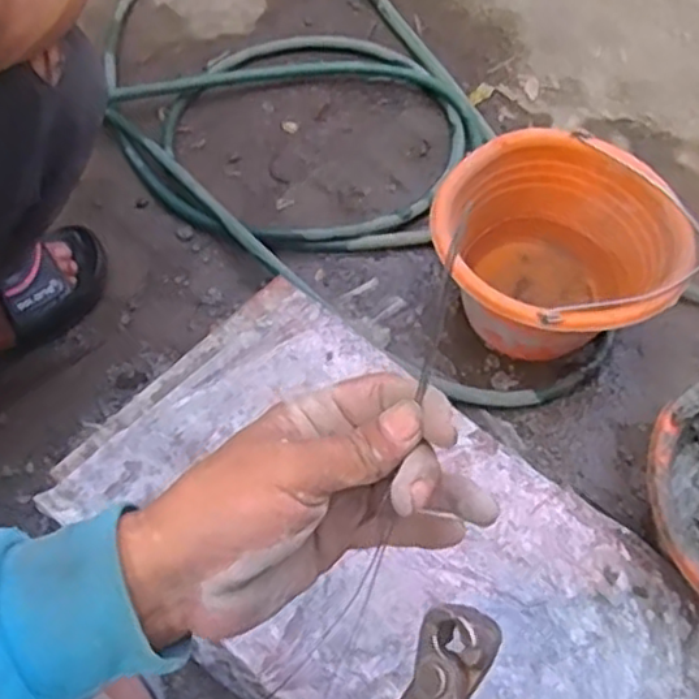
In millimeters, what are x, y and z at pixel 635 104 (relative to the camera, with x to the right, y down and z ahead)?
(391, -334, 1118)

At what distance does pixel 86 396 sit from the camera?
902 mm

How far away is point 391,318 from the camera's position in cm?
95.3

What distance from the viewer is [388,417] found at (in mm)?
327

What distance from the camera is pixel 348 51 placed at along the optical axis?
1147 millimetres

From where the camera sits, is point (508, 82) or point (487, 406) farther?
point (508, 82)

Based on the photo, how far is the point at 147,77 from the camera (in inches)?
43.51

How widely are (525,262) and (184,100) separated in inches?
19.82

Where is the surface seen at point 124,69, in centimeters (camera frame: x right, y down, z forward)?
(-30.3, -37.6, 110.8)

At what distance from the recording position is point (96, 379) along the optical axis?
0.902m

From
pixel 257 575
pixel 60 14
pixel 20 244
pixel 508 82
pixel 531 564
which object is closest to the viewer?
pixel 257 575

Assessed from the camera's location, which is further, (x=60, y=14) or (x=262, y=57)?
(x=262, y=57)

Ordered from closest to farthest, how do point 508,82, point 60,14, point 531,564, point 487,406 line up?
point 60,14 < point 531,564 < point 487,406 < point 508,82

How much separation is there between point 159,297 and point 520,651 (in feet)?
1.821

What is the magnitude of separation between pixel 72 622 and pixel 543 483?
565 mm

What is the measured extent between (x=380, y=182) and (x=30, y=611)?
0.820 meters

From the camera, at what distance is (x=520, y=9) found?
121.1cm

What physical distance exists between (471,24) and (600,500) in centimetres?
71.6

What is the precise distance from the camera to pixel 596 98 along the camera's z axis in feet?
3.682

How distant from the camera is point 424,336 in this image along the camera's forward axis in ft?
3.073

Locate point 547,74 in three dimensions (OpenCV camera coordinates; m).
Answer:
(0.276, -0.383, 1.141)

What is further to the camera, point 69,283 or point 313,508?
point 69,283

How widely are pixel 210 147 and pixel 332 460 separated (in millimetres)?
835
